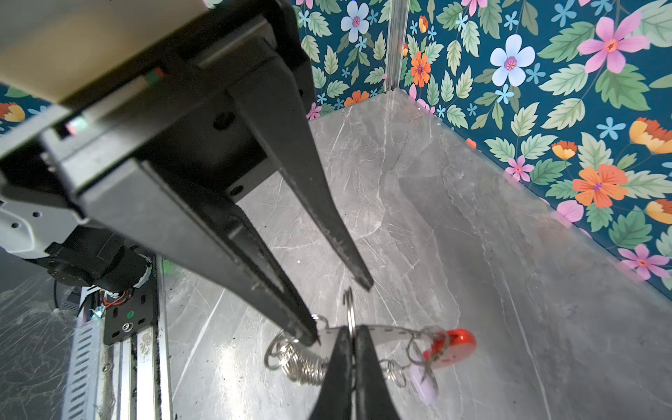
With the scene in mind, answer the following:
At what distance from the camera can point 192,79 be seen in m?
0.071

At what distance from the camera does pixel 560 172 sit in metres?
0.466

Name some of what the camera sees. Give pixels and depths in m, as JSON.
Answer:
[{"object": "desk", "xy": [472, 217], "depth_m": 0.475}]

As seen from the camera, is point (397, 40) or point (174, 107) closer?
point (174, 107)

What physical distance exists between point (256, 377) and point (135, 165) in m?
0.369

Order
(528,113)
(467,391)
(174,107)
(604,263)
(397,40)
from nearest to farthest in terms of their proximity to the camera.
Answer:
(174,107), (467,391), (604,263), (528,113), (397,40)

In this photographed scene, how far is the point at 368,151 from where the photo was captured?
59.8 centimetres

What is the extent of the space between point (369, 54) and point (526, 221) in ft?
1.967

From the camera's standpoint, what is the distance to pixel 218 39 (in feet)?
0.259

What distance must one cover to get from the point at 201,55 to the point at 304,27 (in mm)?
629

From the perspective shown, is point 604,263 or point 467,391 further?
point 604,263

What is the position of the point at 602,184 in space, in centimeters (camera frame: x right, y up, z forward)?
(44.3, 3.0, 41.6)

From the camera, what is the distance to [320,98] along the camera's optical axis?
73.6cm

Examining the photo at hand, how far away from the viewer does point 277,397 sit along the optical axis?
31.9 centimetres

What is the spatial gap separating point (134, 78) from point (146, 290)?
0.466 meters

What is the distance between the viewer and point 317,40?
622mm

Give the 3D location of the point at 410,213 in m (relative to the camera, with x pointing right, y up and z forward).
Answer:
(0.120, -0.021, 0.486)

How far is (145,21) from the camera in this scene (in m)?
0.065
